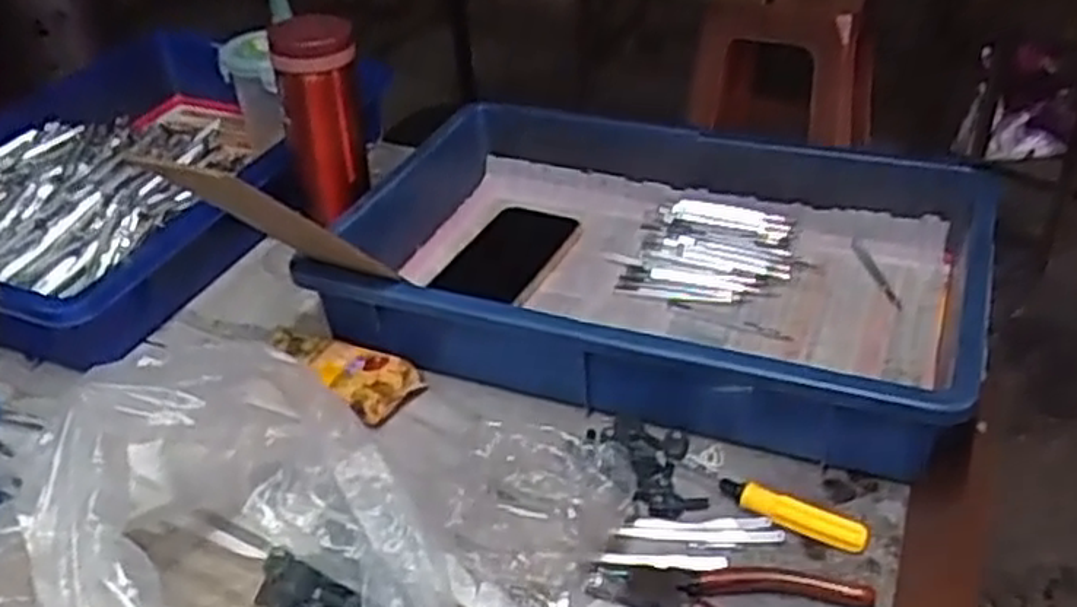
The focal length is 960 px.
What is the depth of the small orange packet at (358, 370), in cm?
64.9
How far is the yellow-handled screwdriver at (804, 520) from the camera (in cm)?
53.5
